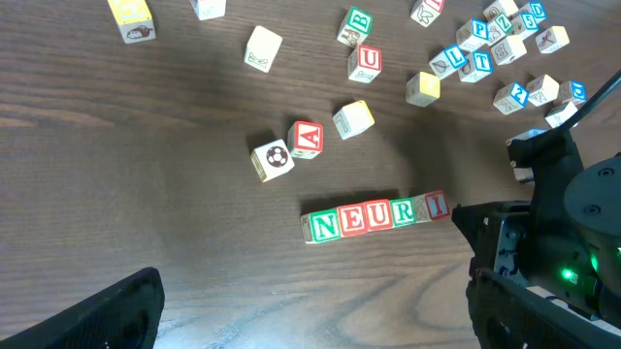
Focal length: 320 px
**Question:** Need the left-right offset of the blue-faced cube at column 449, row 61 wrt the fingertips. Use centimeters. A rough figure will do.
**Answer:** right 18 cm

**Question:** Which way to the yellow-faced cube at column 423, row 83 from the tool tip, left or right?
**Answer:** right

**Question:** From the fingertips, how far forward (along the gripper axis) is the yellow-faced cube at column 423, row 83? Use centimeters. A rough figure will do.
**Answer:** 33 cm

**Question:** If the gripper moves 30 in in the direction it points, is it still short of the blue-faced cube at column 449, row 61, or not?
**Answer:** no

